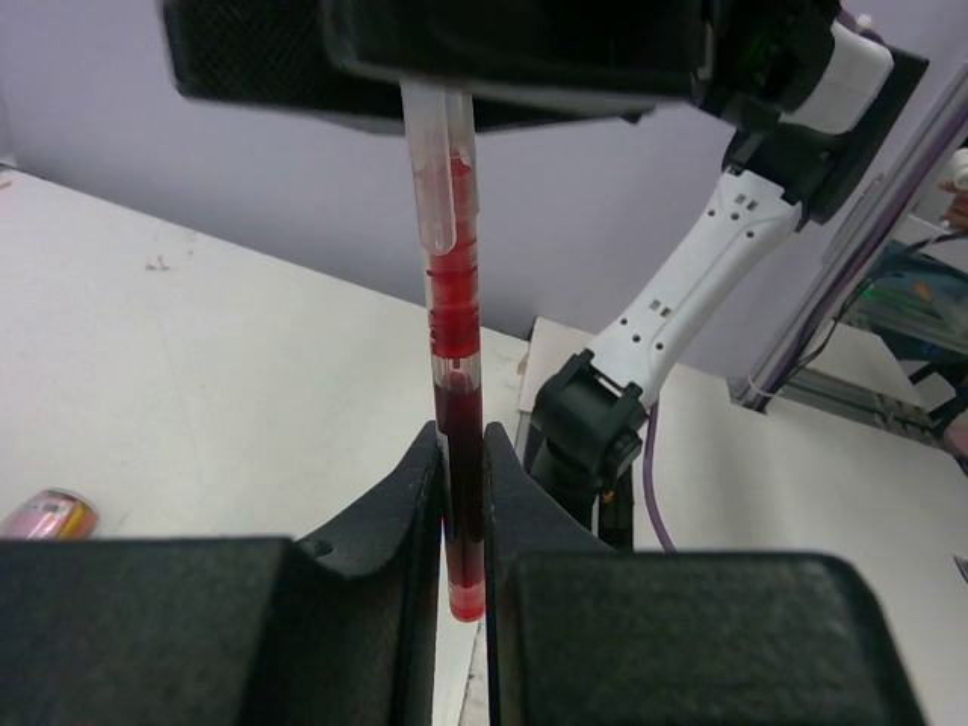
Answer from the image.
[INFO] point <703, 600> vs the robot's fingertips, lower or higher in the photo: Lower
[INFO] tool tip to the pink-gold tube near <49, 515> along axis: 3.8in
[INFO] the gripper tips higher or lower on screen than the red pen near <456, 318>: Lower
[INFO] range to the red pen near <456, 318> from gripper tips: 2.1in
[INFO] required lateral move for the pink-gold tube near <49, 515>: Left
